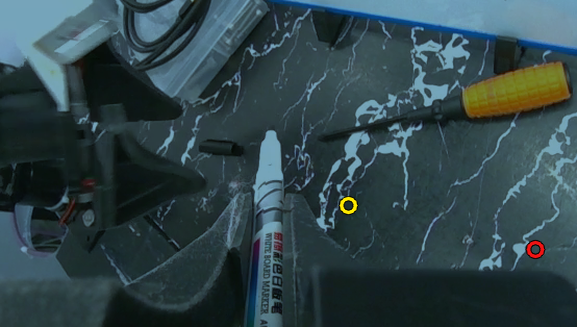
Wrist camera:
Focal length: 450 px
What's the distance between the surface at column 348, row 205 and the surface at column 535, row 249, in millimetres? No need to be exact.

133 mm

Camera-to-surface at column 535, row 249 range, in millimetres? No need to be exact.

282 mm

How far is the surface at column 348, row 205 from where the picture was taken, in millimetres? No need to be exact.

357 mm

